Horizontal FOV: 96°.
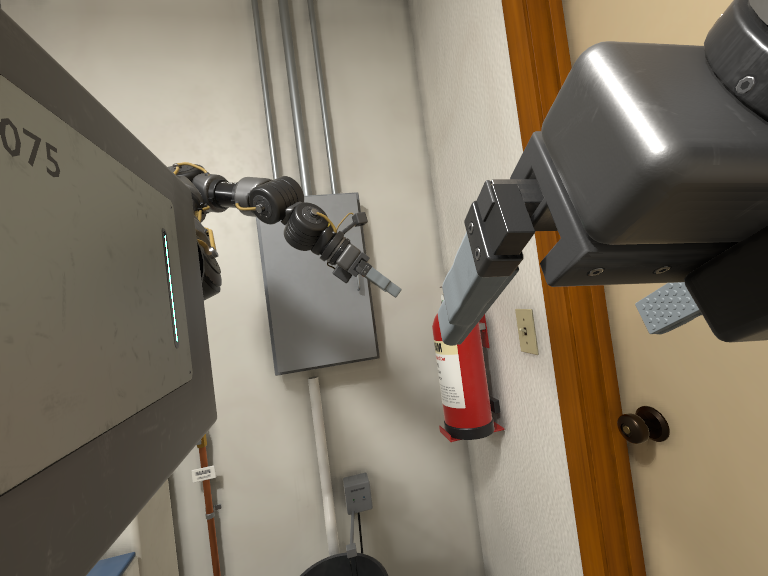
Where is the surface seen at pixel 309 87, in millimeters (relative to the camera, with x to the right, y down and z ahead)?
(-283, -763, 1307)

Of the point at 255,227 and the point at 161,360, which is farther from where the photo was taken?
the point at 255,227

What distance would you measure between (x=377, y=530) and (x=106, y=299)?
140.3cm

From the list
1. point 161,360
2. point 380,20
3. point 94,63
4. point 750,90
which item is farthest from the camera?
point 380,20

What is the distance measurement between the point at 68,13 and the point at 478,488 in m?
2.212

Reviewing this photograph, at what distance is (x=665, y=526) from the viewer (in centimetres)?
66.5

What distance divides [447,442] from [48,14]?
80.64 inches

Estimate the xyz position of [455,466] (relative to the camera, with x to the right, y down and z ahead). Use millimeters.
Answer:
(280, 700, 1347)

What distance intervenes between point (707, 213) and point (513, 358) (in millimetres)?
960

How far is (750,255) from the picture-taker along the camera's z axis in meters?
0.085

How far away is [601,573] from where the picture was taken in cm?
71.9

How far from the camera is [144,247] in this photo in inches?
10.06

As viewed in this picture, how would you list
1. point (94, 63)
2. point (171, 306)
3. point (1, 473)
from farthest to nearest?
point (94, 63), point (171, 306), point (1, 473)

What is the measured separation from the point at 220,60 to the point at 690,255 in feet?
5.138

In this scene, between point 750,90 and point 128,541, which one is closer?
point 750,90

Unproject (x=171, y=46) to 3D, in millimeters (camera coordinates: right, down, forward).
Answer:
(-751, -854, 1215)

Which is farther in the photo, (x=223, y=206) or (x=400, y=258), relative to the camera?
(x=400, y=258)

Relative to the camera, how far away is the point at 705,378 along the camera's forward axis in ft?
1.848

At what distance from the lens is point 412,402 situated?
1326 mm

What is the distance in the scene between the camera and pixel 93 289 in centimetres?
18.9

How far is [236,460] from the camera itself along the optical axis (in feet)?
3.901

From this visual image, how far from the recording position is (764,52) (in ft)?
0.224

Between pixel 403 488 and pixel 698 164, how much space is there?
1463 mm
